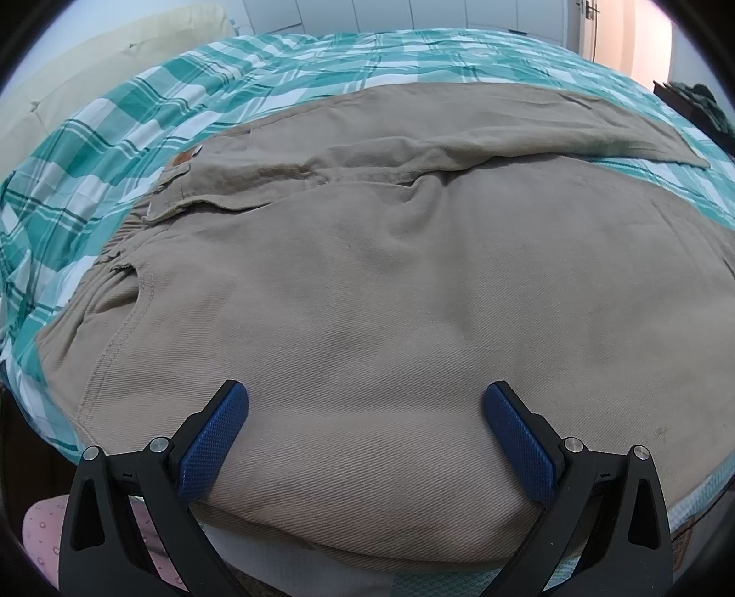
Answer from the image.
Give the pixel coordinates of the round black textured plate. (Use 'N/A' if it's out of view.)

N/A

